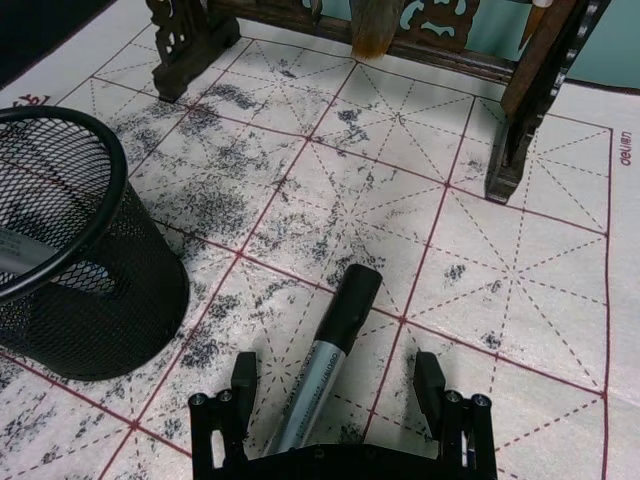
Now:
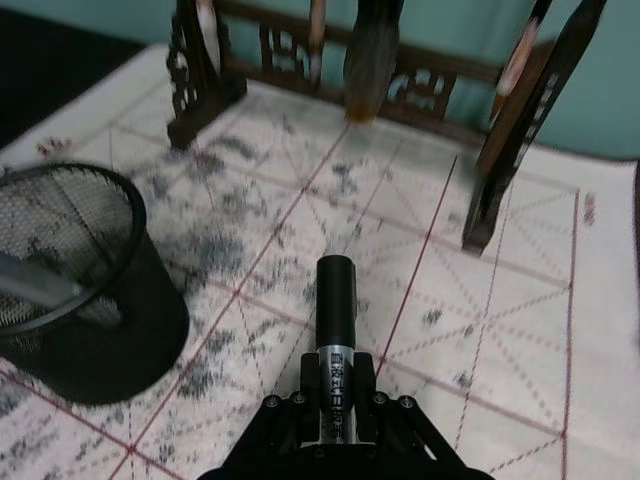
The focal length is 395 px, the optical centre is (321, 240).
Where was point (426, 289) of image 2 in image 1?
[447, 242]
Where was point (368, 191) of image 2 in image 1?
[379, 137]
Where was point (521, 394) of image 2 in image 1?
[556, 352]
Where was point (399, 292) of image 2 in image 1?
[418, 246]
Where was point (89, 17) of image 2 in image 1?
out of view
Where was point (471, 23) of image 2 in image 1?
out of view
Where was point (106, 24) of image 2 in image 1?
out of view
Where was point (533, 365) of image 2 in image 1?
[569, 320]
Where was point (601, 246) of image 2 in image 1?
out of view
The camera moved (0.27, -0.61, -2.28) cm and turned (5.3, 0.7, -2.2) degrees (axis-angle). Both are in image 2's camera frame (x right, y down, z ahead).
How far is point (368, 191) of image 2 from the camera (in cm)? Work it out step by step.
Match in image 1: (379, 137)
Lens distortion: small
Without the rotation = (379, 137) rotated by (-5.3, -0.7, 2.2) degrees = (376, 177)
Disparity in y = 177 - 191 = -14 px
Pixels from centre = 177 - 240 = -63 px
Depth = (focal length * move down - pixels from centre * move ahead) / disparity = (395 * (-0.61) - (-63) * (-2.28)) / (-14) = (-240.95 - 143.64) / (-14) = -384.59 / (-14) = 27.5 cm
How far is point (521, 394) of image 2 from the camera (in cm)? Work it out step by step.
Match in image 1: (556, 352)
Lens distortion: small
Without the rotation = (556, 352) rotated by (-5.3, -0.7, 2.2) degrees = (552, 401)
Disparity in x = 552 - 521 = 31 px
Pixels from centre = 552 - 321 = 231 px
Depth = (focal length * move right - pixels from centre * move ahead) / disparity = (395 * 0.27 - 231 * (-2.28)) / 31 = (106.65 - (-526.68)) / 31 = 633.33 / 31 = 20.4 cm
